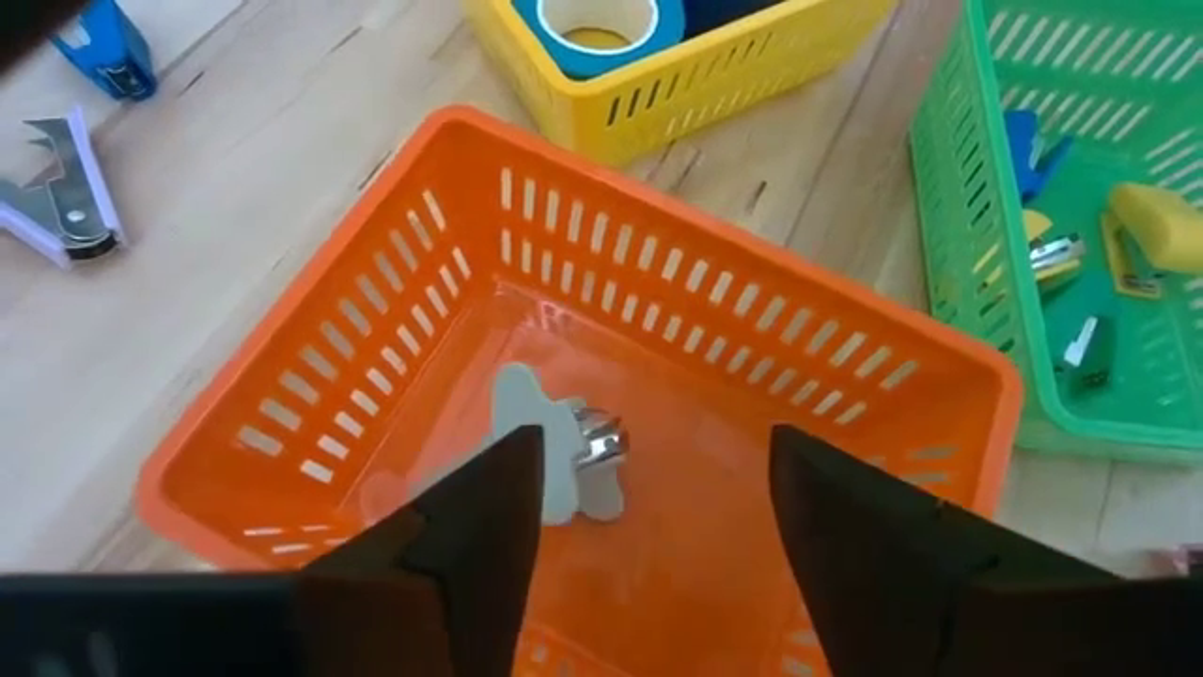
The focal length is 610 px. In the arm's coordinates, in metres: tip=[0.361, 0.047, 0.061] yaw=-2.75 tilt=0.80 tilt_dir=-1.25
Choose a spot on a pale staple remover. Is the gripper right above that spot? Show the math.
Pale staple remover: pixel (559, 457)
Going straight down, the gripper lands at: (626, 516)
Gap right in the image ≈ -0.019 m
Gap up in the image ≈ 0.004 m
Image right, in the arm's axes = (cos(yaw), sin(yaw)) = (cos(-2.75), sin(-2.75)) = (-0.924, -0.382)
Image up, in the arm's axes = (-sin(yaw), cos(yaw)) = (0.382, -0.924)
Move = gap right × image right + gap up × image up = -0.019 × (-0.924, -0.382) + 0.004 × (0.382, -0.924) = (0.019, 0.004) m
New position = tip + move = (0.361, 0.047) + (0.019, 0.004) = (0.380, 0.051) m
Length of the move = √(0.019² + 0.004²) = 0.019 m
Lined up (within 0.02 m)? 0.019 < 0.02, so yes
